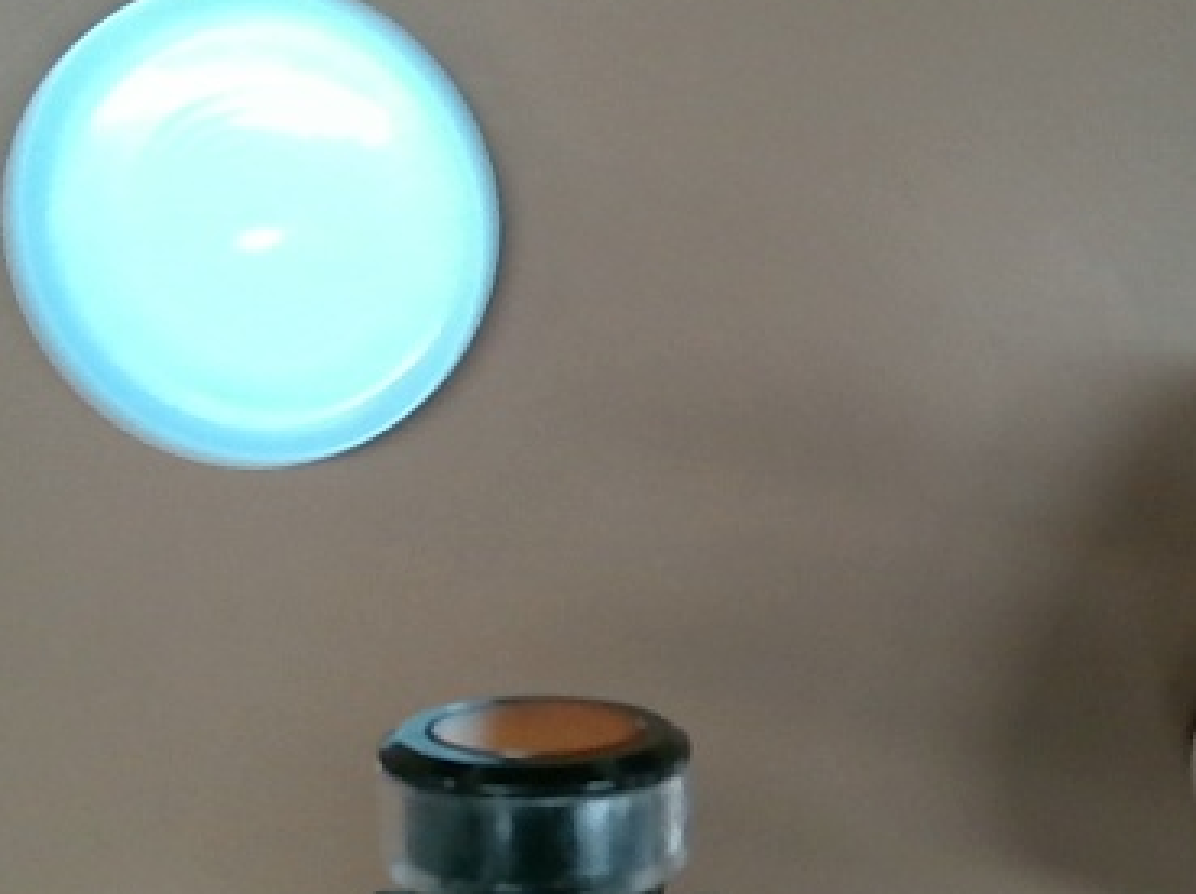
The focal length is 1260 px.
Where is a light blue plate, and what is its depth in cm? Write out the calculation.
Position in the image: (254, 212)
Edge pixels: (140, 0), (362, 443)
Apparent span = √((362 − 140)² + (443 − 0)²) = 496 px
Real span ≈ 18.8 cm
Distance = focal length × real span / apparent span = 1260 × 18.8 / 496 = 47.8 cm
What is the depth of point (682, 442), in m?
0.543
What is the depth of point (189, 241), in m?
0.505
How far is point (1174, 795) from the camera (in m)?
0.600
